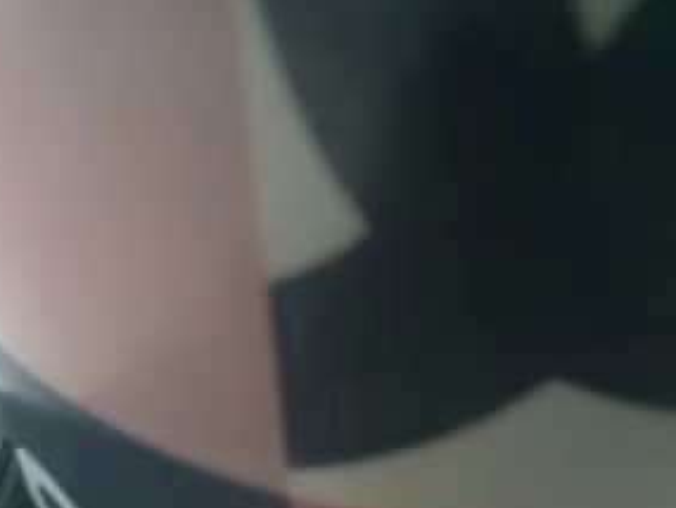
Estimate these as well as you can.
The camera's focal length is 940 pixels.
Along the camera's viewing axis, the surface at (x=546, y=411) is 4.5 cm out.
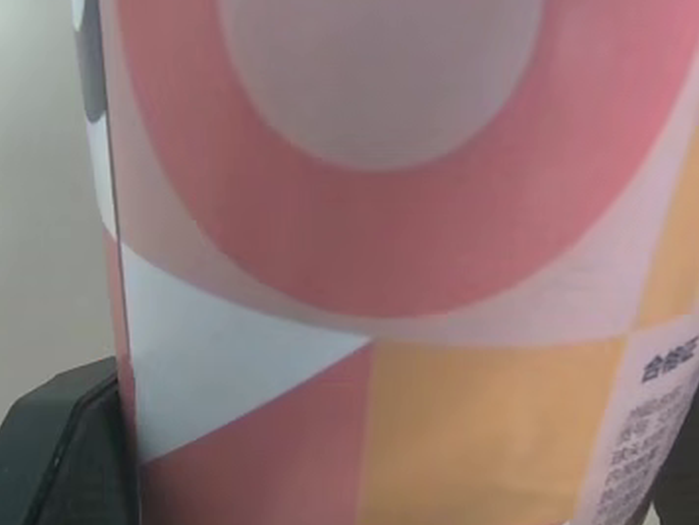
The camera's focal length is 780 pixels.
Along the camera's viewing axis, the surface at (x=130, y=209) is 6.2 cm out.
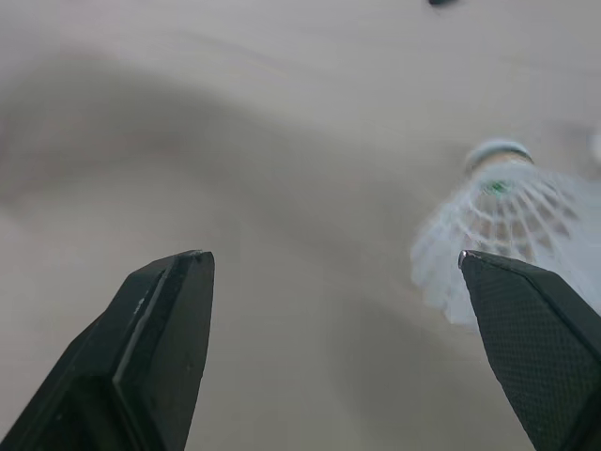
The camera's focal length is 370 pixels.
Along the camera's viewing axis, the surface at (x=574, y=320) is 6.2 cm out.
